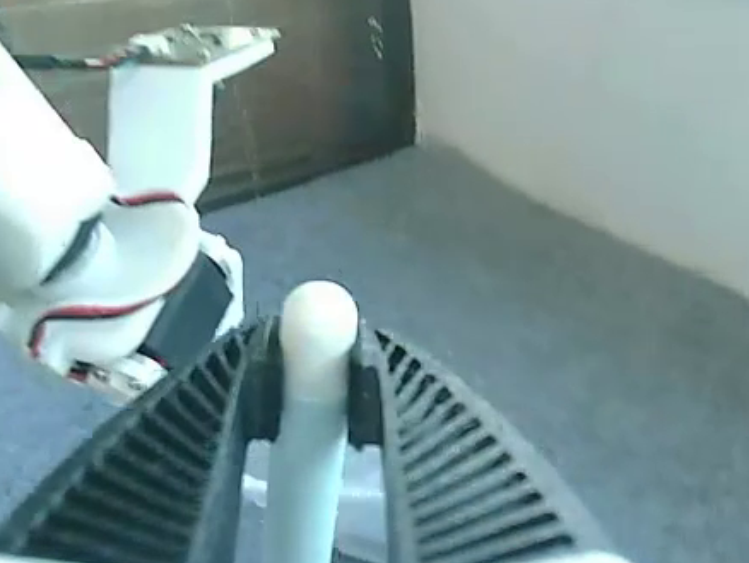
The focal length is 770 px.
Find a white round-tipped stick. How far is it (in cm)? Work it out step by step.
Pixel: (317, 332)
Edges: (279, 335), (353, 345)
Size in the image = sqrt((353 - 279)**2 + (345 - 335)**2) = 75 px
Real size ~ 1.2 cm
Distance from the camera = focal length * real size / size in the image = 770 * 1.2 / 75 = 12.3 cm
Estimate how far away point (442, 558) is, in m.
0.081
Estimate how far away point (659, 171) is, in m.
0.627
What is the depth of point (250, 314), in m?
0.600
